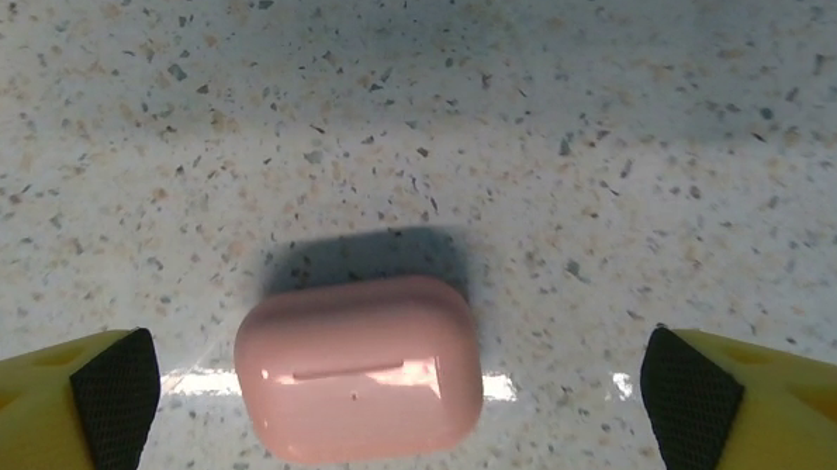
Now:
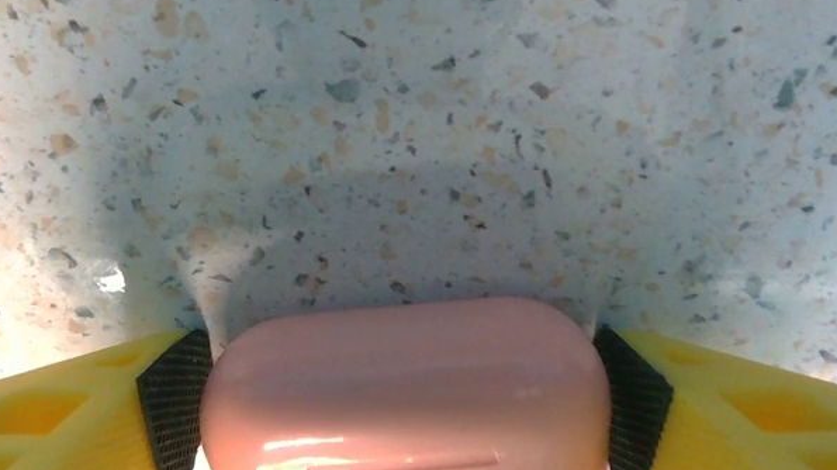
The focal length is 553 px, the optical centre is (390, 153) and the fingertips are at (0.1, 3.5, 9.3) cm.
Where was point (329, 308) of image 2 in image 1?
[312, 286]
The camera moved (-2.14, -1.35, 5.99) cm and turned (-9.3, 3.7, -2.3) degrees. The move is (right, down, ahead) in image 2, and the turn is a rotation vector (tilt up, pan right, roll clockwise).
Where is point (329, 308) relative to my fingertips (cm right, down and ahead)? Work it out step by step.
Match in image 1: (312, 286)
Lens distortion: small
Corrected for the turn = (312, 286) rotated by (9.3, -3.7, 2.3) degrees = (274, 191)
Disparity in y = 191 - 308 = -117 px
Pixels from centre = 191 - 153 = 38 px
Depth = (focal length * move down - pixels from centre * move ahead) / disparity = (553 * (-1.35) - 38 * 5.99) / (-117) = (-746.55 - 227.62) / (-117) = -974.17 / (-117) = 8.3 cm
Right of the camera = (x - centre x) * depth / focal length = (329 - 390) * 8.3 / 553 = -0.9 cm
Down from the camera = (y - centre y) * depth / focal length = (308 - 153) * 8.3 / 553 = 2.3 cm
Offset = (right, down, depth) - fingertips = (-0.9, 2.3, 8.3) - (0.1, 3.5, 9.3) = (-1.0, -1.2, -1.0) cm
Between the fingers? maybe
